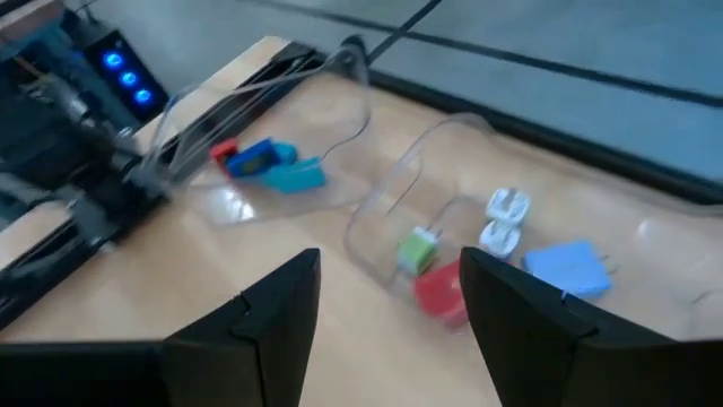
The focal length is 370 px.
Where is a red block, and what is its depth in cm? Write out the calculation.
Location: (437, 289)
Endpoints: (435, 269), (443, 321)
Size in pixels = √((443 − 435)² + (321 − 269)²) = 53 px
Real size ≈ 4.6 cm
Depth = focal length × real size / size in pixels = 370 × 4.6 / 53 = 32.1 cm
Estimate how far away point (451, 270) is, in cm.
32.9
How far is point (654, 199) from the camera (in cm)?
35.0
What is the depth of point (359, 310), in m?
0.35
